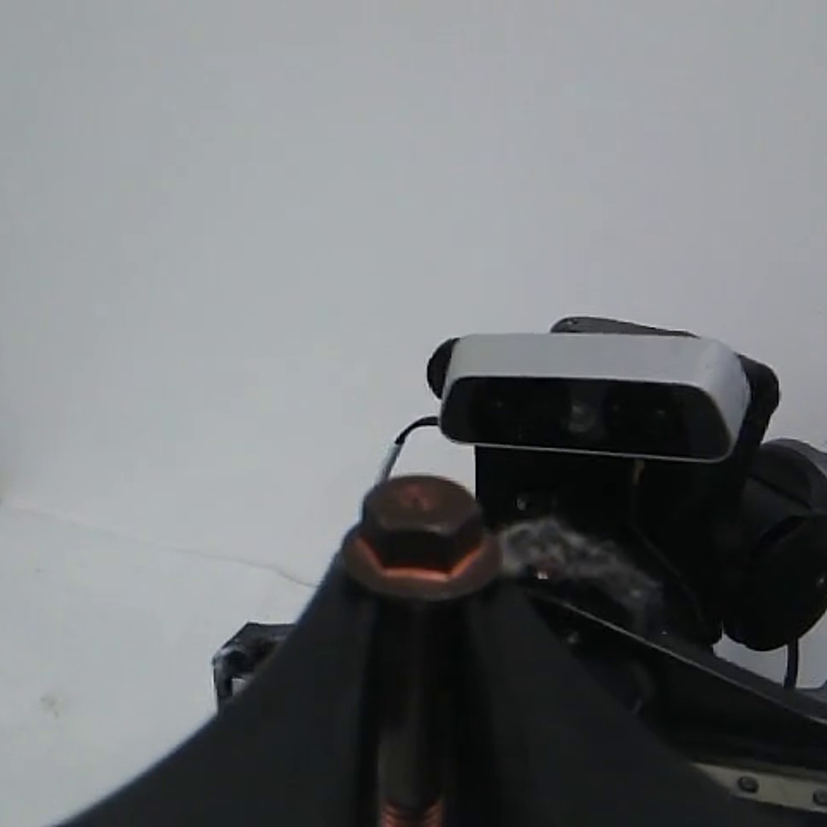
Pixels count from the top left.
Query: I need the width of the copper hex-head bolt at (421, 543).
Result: About 18 mm.
